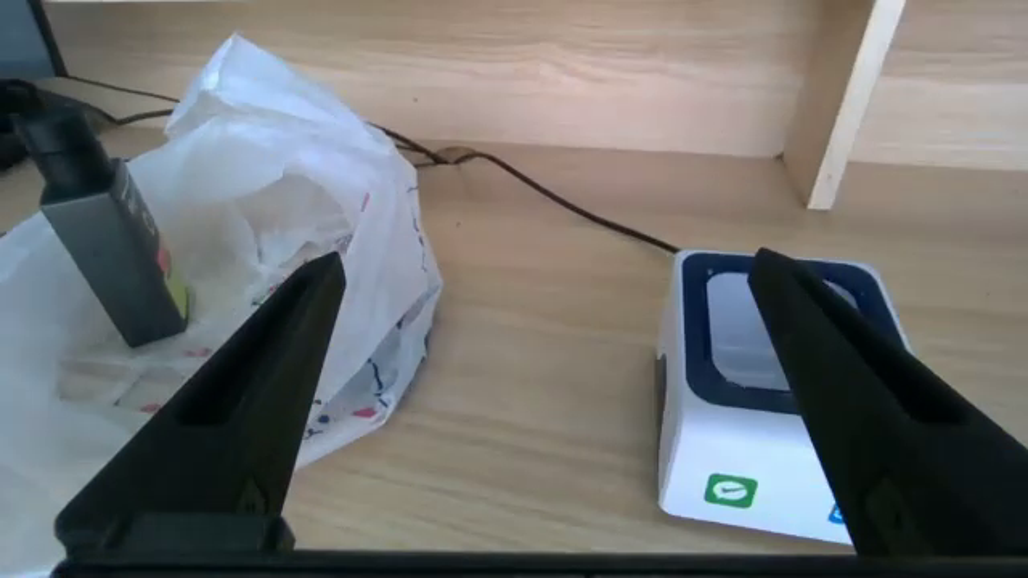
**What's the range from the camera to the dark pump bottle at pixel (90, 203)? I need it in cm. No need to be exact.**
Around 25 cm.

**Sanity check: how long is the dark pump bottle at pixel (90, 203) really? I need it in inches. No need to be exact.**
About 5 in, I think.

